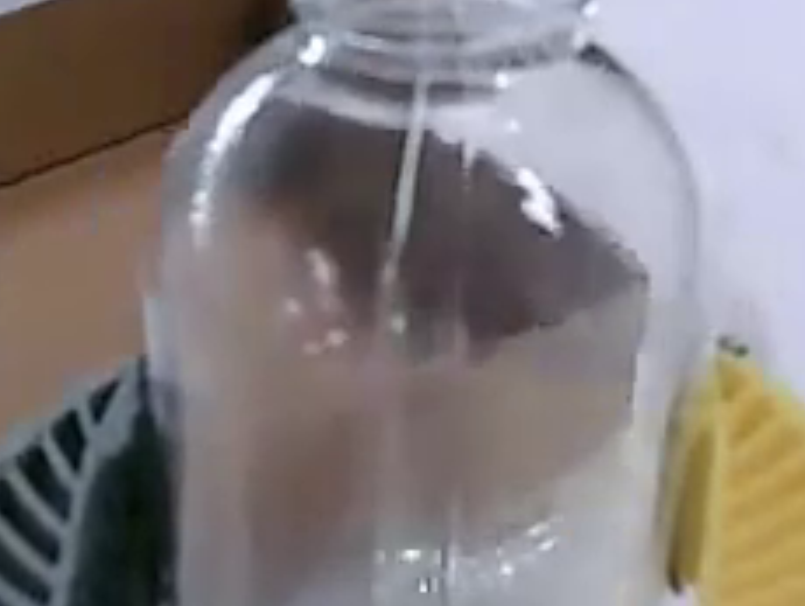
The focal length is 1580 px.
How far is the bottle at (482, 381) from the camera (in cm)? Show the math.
Real span ≈ 4.1 cm
Edges: (152, 381), (687, 381)
Apparent span = 687 - 152 = 535 px
Depth = focal length × real span / apparent span = 1580 × 4.1 / 535 = 12.1 cm
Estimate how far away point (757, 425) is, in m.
0.119
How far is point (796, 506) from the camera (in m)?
0.110
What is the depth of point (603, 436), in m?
0.116
